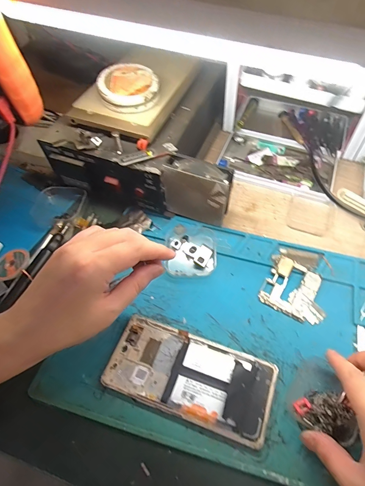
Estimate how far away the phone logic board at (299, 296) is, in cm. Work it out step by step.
Opposite edges: (263, 284), (325, 315)
Real size ≈ 8.2 cm
Apparent size = sqrt((325 - 263)^2 + (315 - 284)^2) = 69 px
Focal length ≈ 290 px
Distance = focal length * real size / apparent size = 290 * 8.2 / 69 = 34.5 cm
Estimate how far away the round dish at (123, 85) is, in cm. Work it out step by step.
Opposite edges: (95, 85), (159, 85)
Real size ≈ 8.2 cm
Apparent size = 159 - 95 = 64 px
Distance = focal length * real size / apparent size = 290 * 8.2 / 64 = 37.2 cm
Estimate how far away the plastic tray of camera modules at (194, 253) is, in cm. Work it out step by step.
Opposite edges: (180, 224), (180, 276)
Real size ≈ 6.6 cm
Apparent size = 276 - 224 = 52 px
Distance = focal length * real size / apparent size = 290 * 6.6 / 52 = 36.8 cm
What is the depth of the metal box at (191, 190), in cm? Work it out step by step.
Opposite edges: (160, 179), (229, 198)
Real size ≈ 9.0 cm
Apparent size = sqrt((229 - 160)^2 + (198 - 179)^2) = 72 px
Distance = focal length * real size / apparent size = 290 * 9.0 / 72 = 36.2 cm
